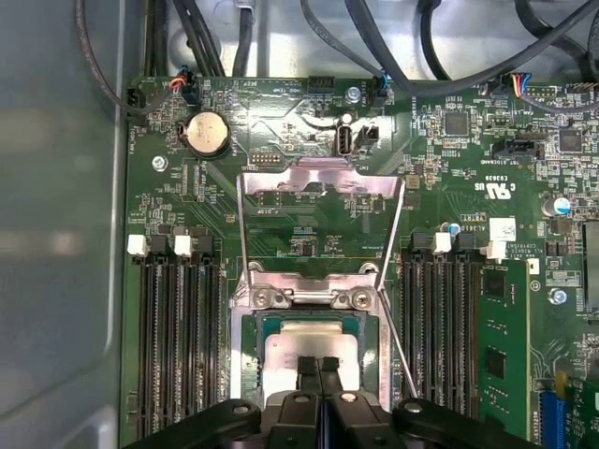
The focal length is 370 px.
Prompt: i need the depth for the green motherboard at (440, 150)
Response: Around 183 mm

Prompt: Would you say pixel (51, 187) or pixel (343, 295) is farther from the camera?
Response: Pixel (343, 295)

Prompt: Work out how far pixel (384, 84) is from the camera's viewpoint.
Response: Around 165 mm

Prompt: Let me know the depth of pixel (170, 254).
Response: Around 170 mm

